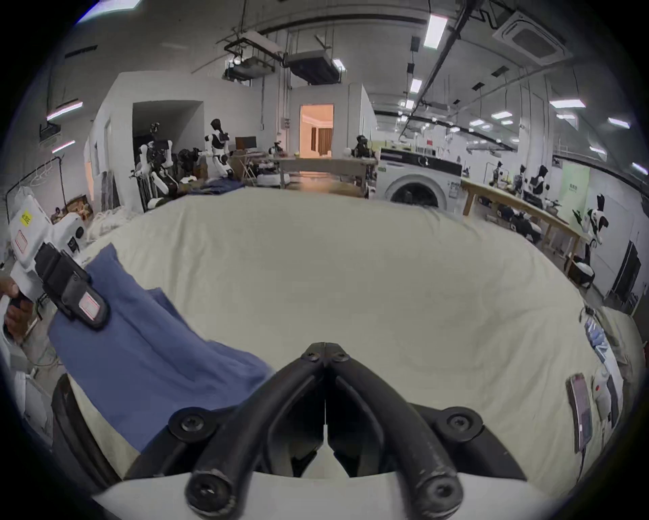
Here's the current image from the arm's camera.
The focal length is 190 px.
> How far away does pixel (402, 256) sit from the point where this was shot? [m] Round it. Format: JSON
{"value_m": 0.4}
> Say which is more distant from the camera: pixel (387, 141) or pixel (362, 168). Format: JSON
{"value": "pixel (387, 141)"}
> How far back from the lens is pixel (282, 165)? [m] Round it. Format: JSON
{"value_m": 1.5}
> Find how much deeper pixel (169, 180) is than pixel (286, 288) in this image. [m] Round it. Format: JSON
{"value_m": 1.8}
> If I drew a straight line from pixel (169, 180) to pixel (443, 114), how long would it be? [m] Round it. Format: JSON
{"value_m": 8.7}
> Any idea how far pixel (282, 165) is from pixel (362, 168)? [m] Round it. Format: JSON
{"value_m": 0.7}
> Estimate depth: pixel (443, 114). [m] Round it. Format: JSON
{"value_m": 5.1}
